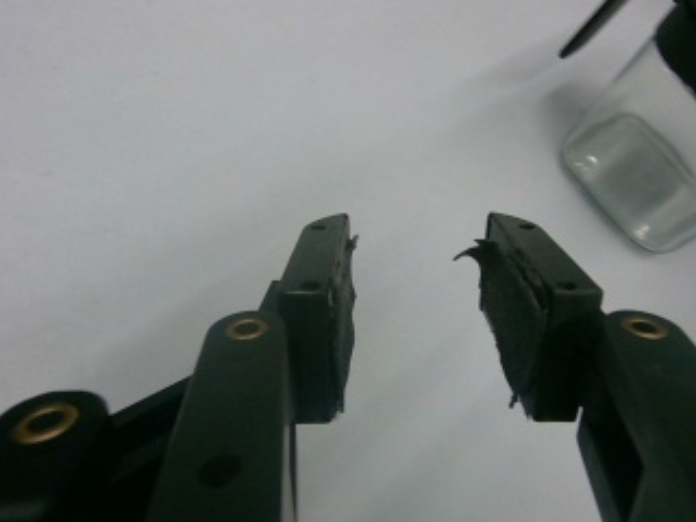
- the spot at pixel (527, 314) or the jar seen at (684, 153) farther away: the jar seen at (684, 153)
- sensor-to-spot at pixel (329, 270) distance: 88 mm
- the spot at pixel (688, 112) depth value: 168 mm
- nearer item, the spot at pixel (201, 25) vs the spot at pixel (166, 266): the spot at pixel (166, 266)
